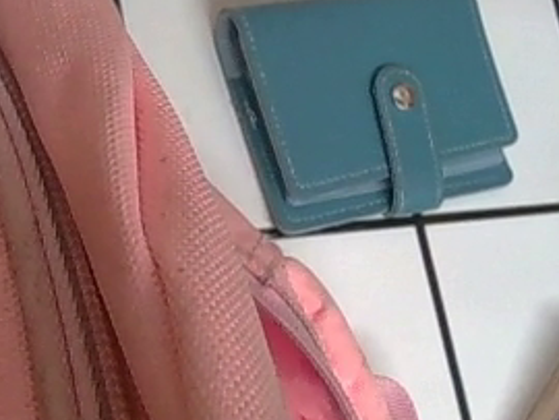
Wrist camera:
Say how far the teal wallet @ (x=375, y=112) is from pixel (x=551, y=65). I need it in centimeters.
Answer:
Close to 10.9 centimeters.
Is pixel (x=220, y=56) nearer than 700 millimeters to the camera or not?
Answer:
Yes.
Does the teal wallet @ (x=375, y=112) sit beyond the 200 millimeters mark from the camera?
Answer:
Yes.
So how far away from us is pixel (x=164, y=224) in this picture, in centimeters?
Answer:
Estimated at 9.6 centimeters.
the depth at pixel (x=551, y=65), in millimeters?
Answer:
Looks like 357 millimeters.
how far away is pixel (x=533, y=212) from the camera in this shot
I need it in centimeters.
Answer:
Maybe 32.6 centimeters.
